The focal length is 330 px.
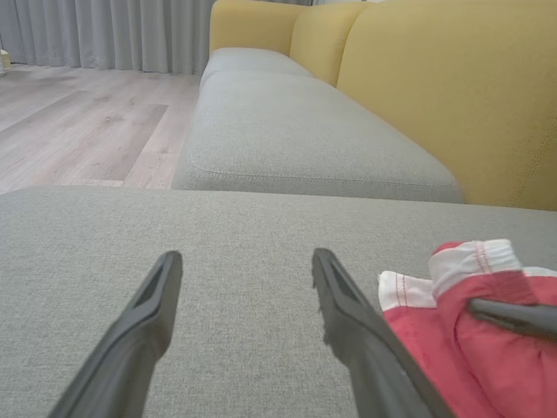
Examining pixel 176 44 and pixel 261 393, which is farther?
pixel 176 44

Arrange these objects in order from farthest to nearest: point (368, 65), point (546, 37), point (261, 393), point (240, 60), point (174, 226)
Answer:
point (240, 60)
point (368, 65)
point (546, 37)
point (174, 226)
point (261, 393)

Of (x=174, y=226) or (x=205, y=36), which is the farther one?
(x=205, y=36)

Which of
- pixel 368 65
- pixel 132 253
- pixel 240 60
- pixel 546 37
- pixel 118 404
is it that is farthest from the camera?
pixel 240 60

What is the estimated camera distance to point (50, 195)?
1.232 feet

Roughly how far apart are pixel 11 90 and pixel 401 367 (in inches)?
118.22

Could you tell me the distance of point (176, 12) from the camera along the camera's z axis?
10.605 feet

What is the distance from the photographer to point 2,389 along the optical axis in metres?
0.164

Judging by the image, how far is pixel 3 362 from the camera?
0.177m

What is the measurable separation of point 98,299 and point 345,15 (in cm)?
169.2

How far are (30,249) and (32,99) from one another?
241.7cm

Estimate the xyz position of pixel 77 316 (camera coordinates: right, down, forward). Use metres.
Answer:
(-0.142, 0.076, 0.214)

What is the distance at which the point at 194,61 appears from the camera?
11.382ft

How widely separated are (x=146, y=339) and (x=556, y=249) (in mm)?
453

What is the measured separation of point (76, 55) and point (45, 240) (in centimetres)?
383.0

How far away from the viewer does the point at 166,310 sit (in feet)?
0.268

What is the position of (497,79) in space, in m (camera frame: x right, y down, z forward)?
(0.417, -0.247, 0.679)

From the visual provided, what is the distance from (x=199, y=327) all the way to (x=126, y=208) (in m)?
0.200

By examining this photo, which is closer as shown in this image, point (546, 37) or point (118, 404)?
point (118, 404)

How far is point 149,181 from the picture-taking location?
4.047ft

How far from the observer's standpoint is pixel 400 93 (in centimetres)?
101.7

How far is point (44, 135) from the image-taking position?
152.1 cm

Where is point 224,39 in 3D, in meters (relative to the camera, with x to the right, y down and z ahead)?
(-0.423, -1.319, 2.615)
